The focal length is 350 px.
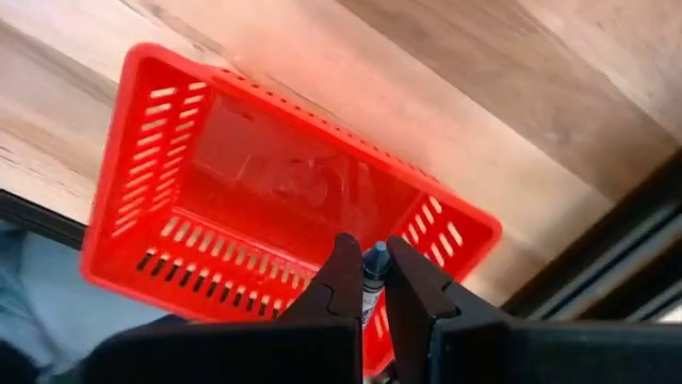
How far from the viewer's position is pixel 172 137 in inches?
6.14

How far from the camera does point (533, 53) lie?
162 millimetres

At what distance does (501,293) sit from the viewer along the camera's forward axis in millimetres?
234

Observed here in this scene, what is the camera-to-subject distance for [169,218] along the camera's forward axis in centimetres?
19.2

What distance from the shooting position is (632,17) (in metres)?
0.155

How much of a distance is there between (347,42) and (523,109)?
0.310 ft

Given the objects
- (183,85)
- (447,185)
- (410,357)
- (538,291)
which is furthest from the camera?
(538,291)

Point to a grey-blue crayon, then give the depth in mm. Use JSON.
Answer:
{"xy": [372, 280], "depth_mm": 76}

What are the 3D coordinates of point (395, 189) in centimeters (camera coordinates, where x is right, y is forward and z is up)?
(2.7, 19.3, 0.1)

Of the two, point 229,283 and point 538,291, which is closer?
point 229,283

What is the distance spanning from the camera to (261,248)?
0.685 ft

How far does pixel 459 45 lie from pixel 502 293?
165mm

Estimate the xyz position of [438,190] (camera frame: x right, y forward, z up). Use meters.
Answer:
(0.034, 0.131, 0.000)

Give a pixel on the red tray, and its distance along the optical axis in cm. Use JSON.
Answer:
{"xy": [159, 139], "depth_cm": 14.6}

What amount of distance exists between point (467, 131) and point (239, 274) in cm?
14.4

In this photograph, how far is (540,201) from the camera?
19.9cm

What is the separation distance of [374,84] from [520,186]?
10.1 centimetres

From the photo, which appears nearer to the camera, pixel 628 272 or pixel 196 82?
pixel 196 82

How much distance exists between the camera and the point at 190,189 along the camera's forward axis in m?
0.193
